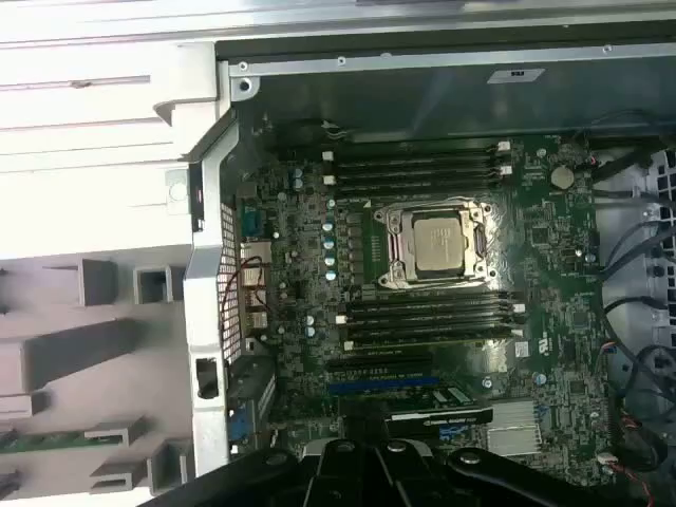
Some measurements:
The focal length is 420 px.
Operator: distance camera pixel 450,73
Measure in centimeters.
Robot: 24.3 cm
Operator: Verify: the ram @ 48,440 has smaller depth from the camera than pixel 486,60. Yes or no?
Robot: no
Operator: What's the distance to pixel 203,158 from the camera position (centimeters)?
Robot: 22.3 cm
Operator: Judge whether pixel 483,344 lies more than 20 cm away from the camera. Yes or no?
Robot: yes
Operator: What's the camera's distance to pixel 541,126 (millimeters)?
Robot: 354 mm
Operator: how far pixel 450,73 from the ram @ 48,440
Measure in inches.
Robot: 16.7 in
